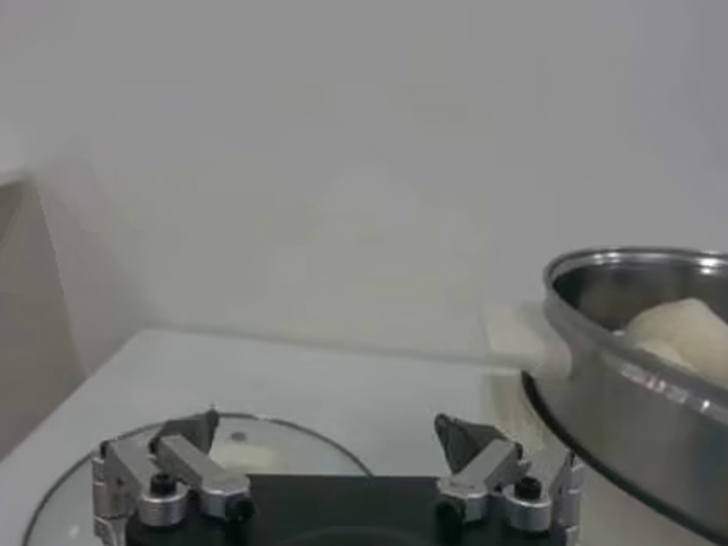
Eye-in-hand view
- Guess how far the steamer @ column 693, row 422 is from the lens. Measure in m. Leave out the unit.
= 0.251
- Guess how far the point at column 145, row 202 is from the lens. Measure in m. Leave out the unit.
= 0.700
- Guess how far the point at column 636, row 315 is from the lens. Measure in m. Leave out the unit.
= 0.446
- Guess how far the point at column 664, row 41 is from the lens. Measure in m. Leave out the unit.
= 0.608
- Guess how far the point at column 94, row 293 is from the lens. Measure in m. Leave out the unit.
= 0.745
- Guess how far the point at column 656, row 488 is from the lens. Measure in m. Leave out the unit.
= 0.270
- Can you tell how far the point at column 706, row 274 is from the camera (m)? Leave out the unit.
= 0.443
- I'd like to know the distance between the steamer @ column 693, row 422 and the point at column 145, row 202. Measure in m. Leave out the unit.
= 0.640
